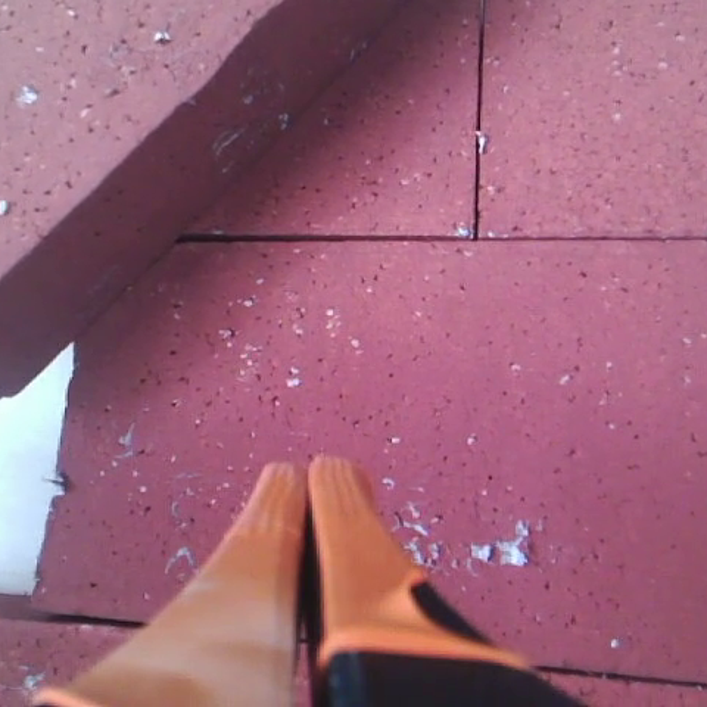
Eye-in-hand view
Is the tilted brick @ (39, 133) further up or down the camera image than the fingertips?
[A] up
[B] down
[A] up
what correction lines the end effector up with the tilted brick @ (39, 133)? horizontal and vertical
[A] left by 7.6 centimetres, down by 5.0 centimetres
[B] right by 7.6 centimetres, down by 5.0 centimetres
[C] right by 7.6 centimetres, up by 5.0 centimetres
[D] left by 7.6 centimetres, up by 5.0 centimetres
[D] left by 7.6 centimetres, up by 5.0 centimetres
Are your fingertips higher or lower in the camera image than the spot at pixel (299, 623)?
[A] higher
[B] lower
[A] higher
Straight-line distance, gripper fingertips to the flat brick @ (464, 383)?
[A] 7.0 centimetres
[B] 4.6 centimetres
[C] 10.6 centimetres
[C] 10.6 centimetres
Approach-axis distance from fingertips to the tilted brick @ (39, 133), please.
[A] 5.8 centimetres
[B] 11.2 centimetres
[B] 11.2 centimetres
